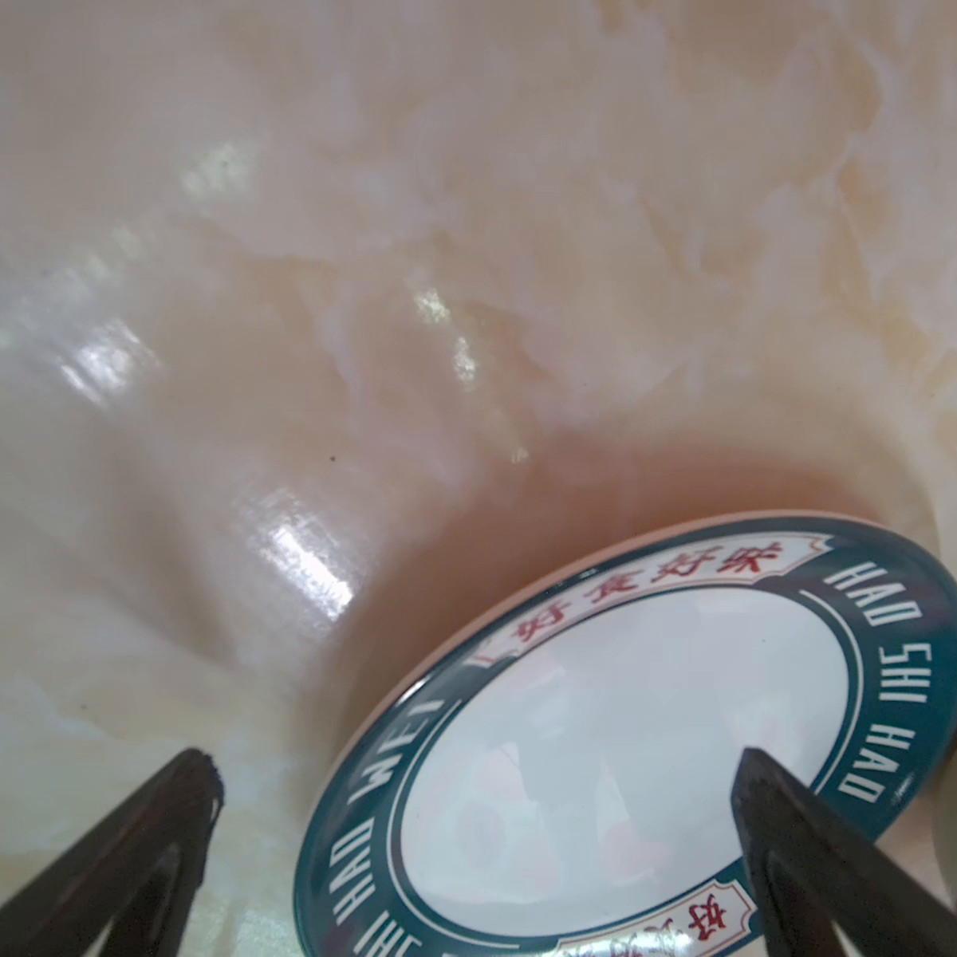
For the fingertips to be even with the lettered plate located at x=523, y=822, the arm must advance 2.8 centimetres.
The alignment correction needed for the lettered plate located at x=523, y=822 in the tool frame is 1.5 centimetres right and 5.8 centimetres down.
